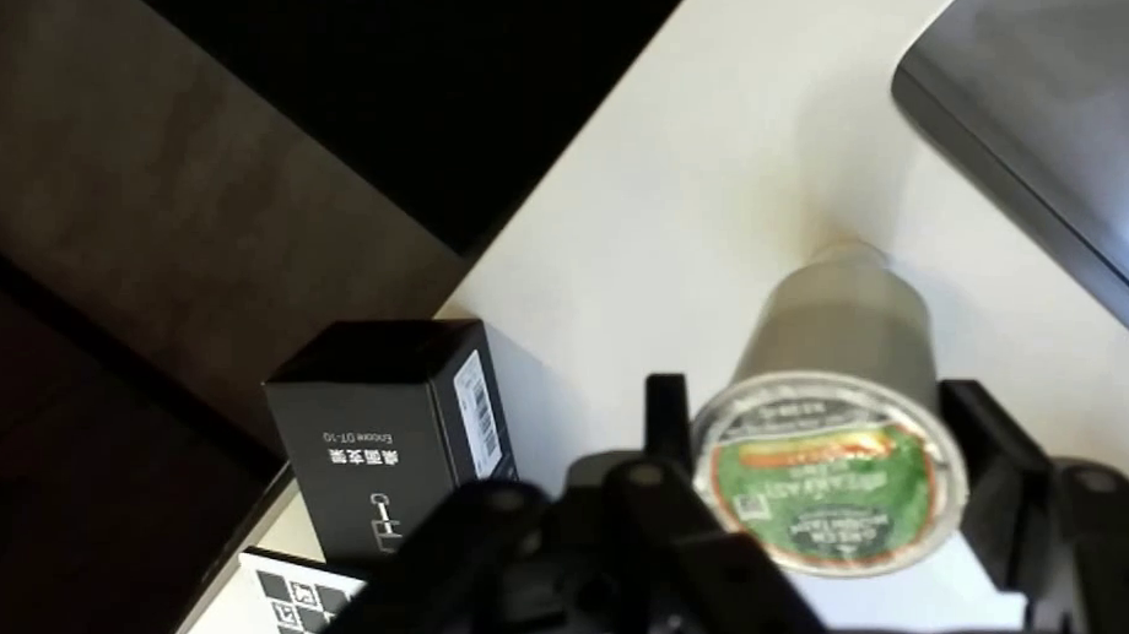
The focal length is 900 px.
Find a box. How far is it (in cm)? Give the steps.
Location: (382, 422)
Edges: (292, 465), (498, 389)
Span in the image = √((498 - 292)² + (465 - 389)²) = 220 px
Real span ≈ 10.6 cm
Depth = focal length · real span / span in the image = 900 · 10.6 / 220 = 43.4 cm
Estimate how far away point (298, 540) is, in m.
0.54
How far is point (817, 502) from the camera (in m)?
0.16
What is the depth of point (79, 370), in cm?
159.4
